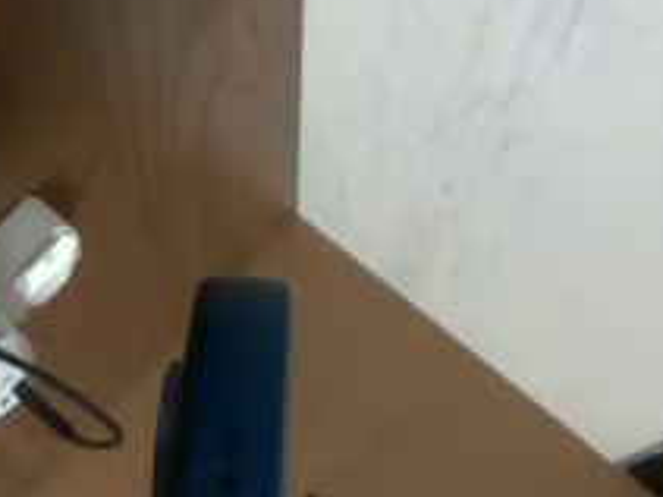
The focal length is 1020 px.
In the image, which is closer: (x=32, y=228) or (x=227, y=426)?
(x=227, y=426)

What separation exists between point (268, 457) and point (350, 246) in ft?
2.869

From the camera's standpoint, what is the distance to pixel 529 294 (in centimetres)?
75.3

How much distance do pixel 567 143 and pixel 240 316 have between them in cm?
49.7

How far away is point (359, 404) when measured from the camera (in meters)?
0.913

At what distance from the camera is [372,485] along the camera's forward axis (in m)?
0.886

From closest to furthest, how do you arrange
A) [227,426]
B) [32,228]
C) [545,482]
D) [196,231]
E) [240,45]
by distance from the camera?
[227,426] → [32,228] → [240,45] → [196,231] → [545,482]

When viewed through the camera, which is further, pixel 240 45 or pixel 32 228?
pixel 240 45

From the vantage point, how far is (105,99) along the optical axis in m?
0.504

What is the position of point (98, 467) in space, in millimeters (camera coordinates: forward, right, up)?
(870, -202, -188)

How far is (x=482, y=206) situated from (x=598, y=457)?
31.5cm

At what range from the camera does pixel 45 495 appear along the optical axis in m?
0.861

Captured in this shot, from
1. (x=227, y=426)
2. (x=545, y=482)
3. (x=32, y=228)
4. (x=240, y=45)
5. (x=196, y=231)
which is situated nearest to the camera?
(x=227, y=426)

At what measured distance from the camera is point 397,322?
3.094ft

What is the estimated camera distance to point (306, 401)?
0.914m

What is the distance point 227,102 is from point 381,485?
396 millimetres

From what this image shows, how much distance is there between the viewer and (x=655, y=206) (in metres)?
0.550

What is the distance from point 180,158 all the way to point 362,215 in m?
0.253

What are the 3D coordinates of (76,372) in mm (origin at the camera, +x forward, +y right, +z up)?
(767, -196, -95)

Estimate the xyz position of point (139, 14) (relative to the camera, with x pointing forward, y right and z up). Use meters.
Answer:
(0.475, -0.092, 0.111)

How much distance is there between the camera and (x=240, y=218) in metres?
0.844

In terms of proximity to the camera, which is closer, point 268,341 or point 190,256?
point 268,341

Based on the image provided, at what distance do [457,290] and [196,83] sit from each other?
34.6cm
